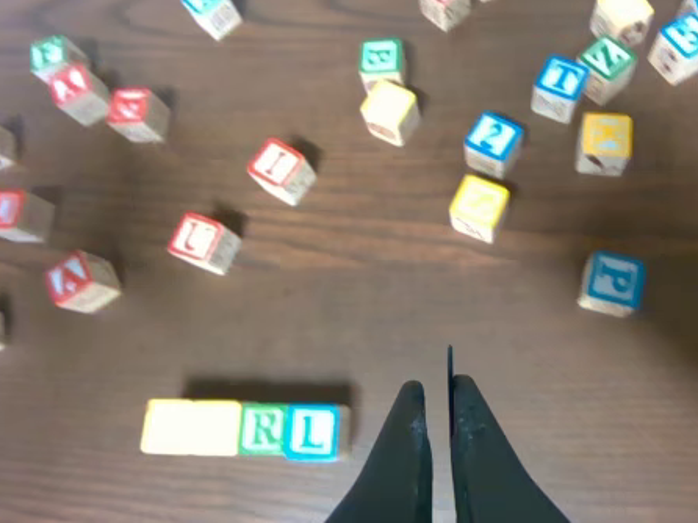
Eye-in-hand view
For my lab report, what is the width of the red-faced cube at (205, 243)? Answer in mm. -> My estimate is 42 millimetres.
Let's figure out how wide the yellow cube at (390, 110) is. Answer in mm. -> That'd be about 42 millimetres.
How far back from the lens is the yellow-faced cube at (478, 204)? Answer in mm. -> 329 millimetres from the camera.
